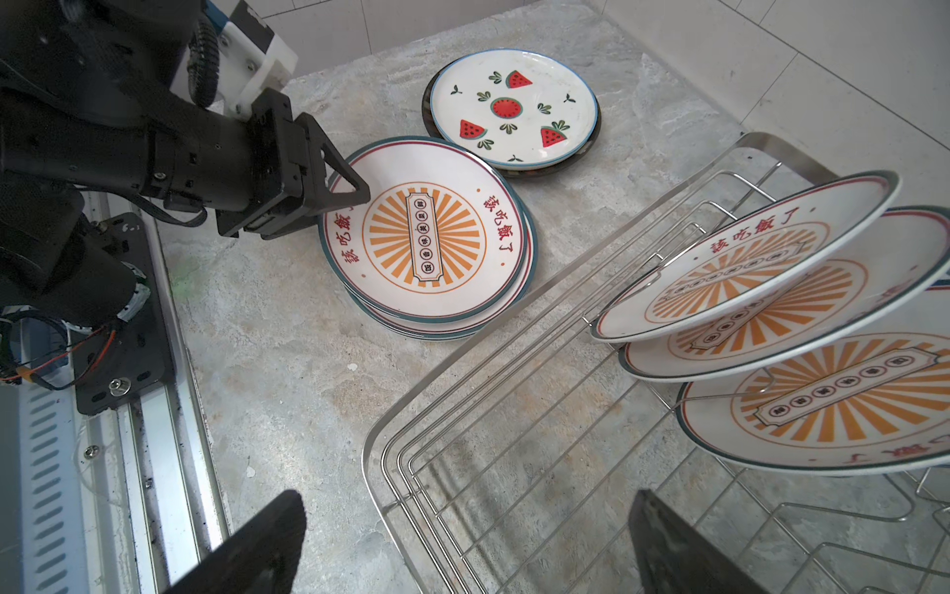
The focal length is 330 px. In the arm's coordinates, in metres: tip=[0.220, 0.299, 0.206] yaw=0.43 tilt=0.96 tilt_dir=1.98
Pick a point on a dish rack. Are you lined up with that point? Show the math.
Dish rack: at (512, 454)
Spot straight below the gripper: (448, 511)
Error right in the image ≈ 0.053 m
Error up in the image ≈ 0.039 m
Image right, in the arm's axes = (cos(yaw), sin(yaw)) = (cos(0.43), sin(0.43)) = (0.909, 0.417)
Image up, in the arm's axes = (-sin(yaw), cos(yaw)) = (-0.417, 0.909)
Move = error right * image right + error up * image up = 0.053 * (0.909, 0.417) + 0.039 * (-0.417, 0.909) = (0.032, 0.058) m
New position = tip + move = (0.220, 0.299) + (0.032, 0.058) = (0.252, 0.357) m
Length of the move = sqrt(0.032^2 + 0.058^2) = 0.066 m
Lined up (within 0.02 m)? 0.066 >= 0.02, so no
